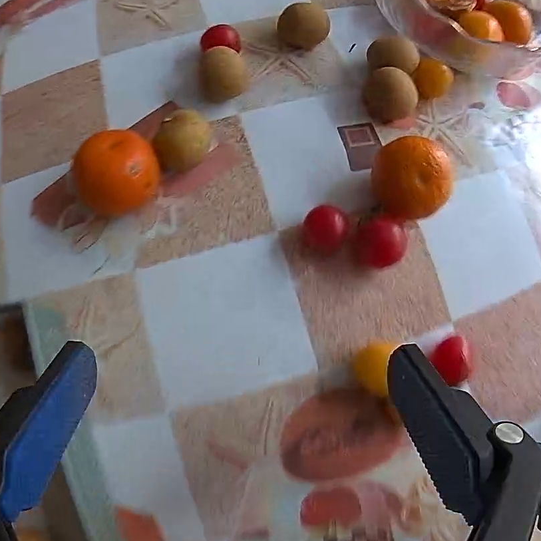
<question>Suppose the image is rotated 180 degrees. Which of the brown fruit at x=388, y=93 or the small red tomato at x=326, y=225 would end up nearer the bottom edge?</question>
<answer>the brown fruit</answer>
<question>If the arm carries something sideways from the red cherry tomato at x=452, y=360 to the small red tomato at x=326, y=225, which direction does it move across the picture, right or left?</question>
<answer>left</answer>
